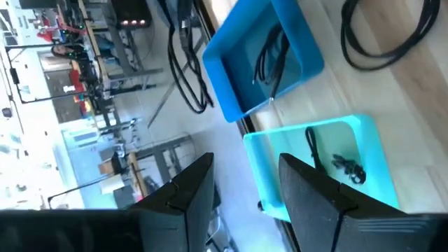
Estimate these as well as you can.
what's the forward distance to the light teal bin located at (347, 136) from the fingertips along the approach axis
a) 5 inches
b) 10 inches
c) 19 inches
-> b
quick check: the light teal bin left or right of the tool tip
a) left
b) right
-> b
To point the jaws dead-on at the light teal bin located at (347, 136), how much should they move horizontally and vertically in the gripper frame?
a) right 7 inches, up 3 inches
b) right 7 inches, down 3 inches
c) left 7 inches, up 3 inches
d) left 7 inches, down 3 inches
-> b
